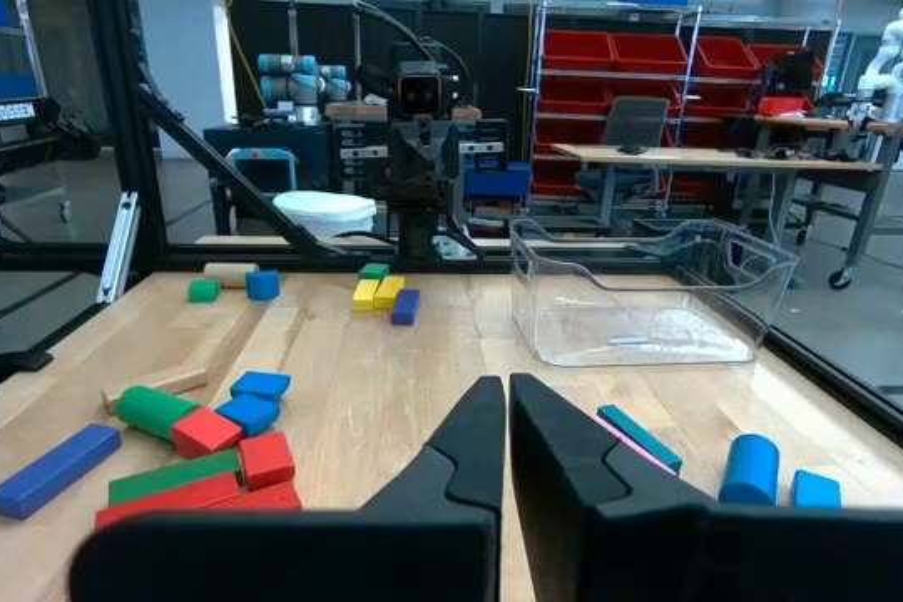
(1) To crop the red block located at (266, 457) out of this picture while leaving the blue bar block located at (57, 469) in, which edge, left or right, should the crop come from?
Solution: Right.
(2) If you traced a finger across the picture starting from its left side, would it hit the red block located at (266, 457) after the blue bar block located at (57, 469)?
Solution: Yes.
